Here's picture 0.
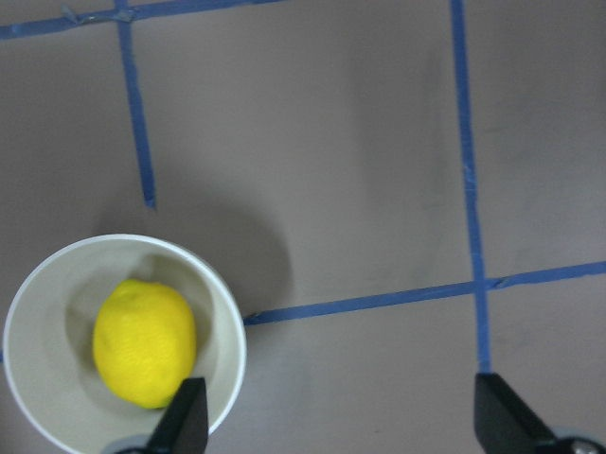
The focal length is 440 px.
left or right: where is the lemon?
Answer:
left
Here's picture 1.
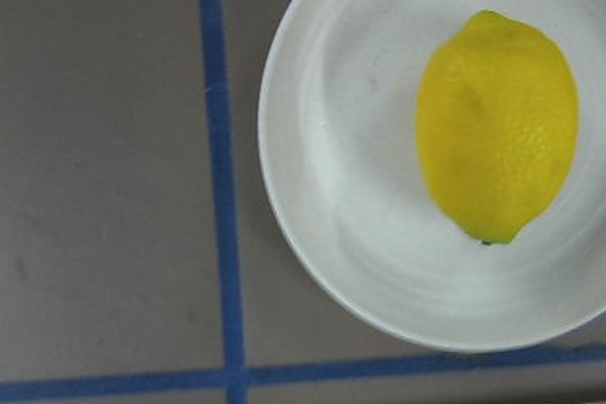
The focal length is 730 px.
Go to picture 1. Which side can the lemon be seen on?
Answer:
right
